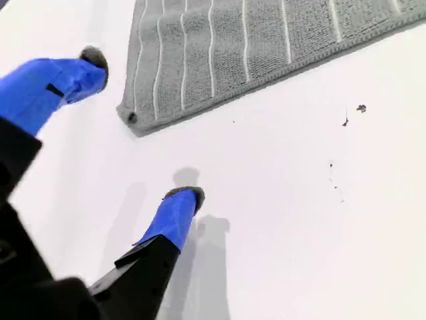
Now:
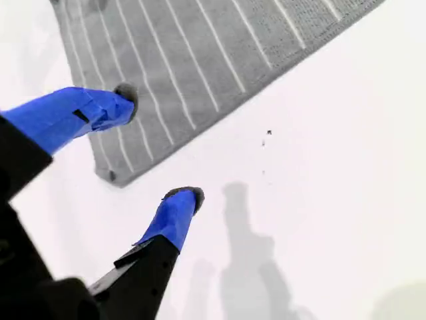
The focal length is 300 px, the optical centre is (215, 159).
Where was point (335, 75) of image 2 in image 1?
out of view
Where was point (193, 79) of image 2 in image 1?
[270, 16]
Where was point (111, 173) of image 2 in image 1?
[132, 115]
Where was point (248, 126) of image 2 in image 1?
[328, 92]
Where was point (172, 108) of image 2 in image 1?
[228, 50]
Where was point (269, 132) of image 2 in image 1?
[362, 107]
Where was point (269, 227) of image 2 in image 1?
[310, 249]
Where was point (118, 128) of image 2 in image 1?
[159, 66]
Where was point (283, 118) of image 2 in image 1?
[391, 90]
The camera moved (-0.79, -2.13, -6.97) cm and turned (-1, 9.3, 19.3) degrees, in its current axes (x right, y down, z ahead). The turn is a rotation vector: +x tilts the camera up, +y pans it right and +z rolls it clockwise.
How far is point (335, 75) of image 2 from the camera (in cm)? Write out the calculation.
In image 1: out of view, so can't triangulate
Depth ≈ 18.7 cm
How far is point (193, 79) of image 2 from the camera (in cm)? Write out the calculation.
In image 1: (270, 16)
Lens distortion: small
Corrected for the turn = (270, 16) rotated by (1, -9.3, -19.3) degrees = (171, 8)
Parallax in y = 8 - 79 = -71 px
Pixels from centre = 8 - 159 = -151 px
Depth = (focal length · move down - pixels from centre · move ahead) / parallax = (300 · (-2.13) - (-151) · (-6.97)) / (-71) = (-639 - 1052.47) / (-71) = -1691.47 / (-71) = 23.8 cm
